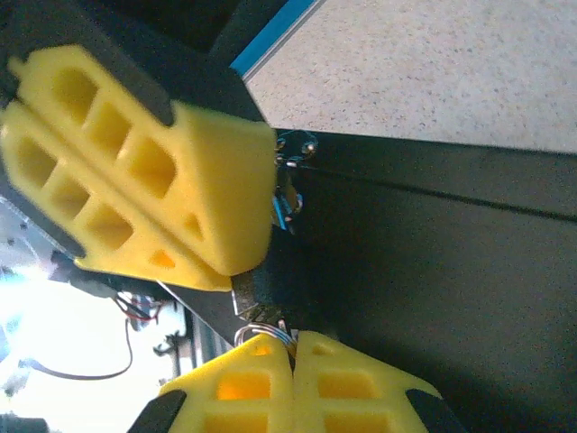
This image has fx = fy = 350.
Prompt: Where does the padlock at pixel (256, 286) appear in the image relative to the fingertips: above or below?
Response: Above

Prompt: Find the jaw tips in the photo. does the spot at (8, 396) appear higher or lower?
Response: Lower

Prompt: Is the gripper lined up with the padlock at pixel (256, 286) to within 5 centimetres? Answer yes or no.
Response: Yes

